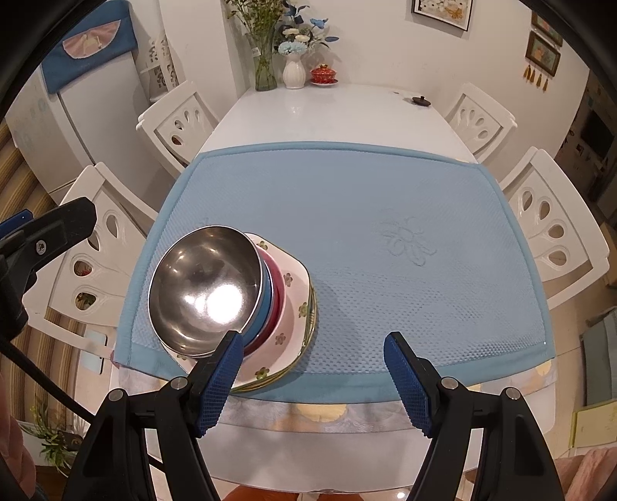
How far away does point (428, 298) sit from the point where this was shot?
a: 0.297 m
b: 0.161 m
=> a
depth check: point (404, 308) vs point (432, 124), which is farther
a: point (404, 308)
b: point (432, 124)
=> b
Compare the depth of point (370, 220) and point (447, 309). Which is farther?
a: point (447, 309)
b: point (370, 220)
=> b
Please give distance of point (404, 308) from point (493, 355).
a: 0.164 m
b: 0.262 m
=> a
What depth would a depth sensor at the camera report for point (493, 355)?
a: 0.532 m
b: 1.138 m
c: 0.116 m
d: 0.249 m
=> d
please estimate depth for point (374, 253)
a: 0.615 m
b: 0.178 m
c: 0.331 m
=> c
